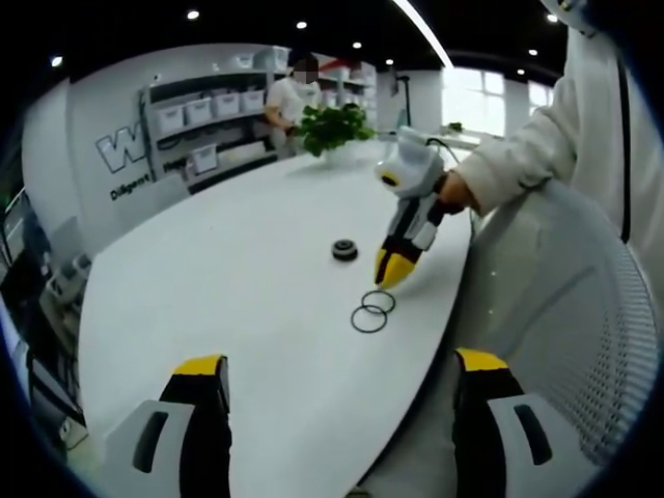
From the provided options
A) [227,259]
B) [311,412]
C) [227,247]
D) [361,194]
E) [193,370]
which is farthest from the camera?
[361,194]

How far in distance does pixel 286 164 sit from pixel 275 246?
0.951 m

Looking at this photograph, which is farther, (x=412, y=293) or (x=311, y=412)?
(x=412, y=293)

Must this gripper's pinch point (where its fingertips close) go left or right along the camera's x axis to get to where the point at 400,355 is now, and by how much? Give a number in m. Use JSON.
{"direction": "right", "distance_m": 0.065}

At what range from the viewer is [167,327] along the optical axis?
0.834 feet

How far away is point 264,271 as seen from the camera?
359mm

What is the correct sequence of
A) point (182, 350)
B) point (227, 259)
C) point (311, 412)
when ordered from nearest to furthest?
point (311, 412) < point (182, 350) < point (227, 259)

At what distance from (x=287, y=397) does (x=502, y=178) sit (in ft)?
1.237

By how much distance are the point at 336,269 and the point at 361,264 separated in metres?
0.041

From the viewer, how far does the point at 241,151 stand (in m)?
2.268

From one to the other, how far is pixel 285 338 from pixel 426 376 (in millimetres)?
166

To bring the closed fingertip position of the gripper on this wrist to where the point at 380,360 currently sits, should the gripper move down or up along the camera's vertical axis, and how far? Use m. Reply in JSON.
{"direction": "down", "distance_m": 0.053}

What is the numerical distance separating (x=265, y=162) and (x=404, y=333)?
2995 mm

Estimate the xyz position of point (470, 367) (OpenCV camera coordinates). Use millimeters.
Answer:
(62, 53, 80)

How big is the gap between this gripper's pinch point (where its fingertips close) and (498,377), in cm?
8.3

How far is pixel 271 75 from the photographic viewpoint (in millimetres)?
1874

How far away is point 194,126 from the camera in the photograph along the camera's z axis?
150.5 centimetres

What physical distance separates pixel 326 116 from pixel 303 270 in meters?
0.766

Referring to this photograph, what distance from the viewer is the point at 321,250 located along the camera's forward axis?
0.395 meters

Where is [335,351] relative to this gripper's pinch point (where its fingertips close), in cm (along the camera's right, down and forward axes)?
(-0.6, 4.7, 11.1)

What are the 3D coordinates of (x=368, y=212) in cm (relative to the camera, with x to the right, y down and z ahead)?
(7.4, -10.3, 51.7)

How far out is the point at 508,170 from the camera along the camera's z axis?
22.5cm

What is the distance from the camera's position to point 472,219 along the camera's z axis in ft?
1.499

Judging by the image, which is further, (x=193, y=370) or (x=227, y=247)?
(x=227, y=247)

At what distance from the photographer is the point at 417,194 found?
0.856ft

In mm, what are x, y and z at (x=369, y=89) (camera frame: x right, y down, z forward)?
(669, -3432, 3617)
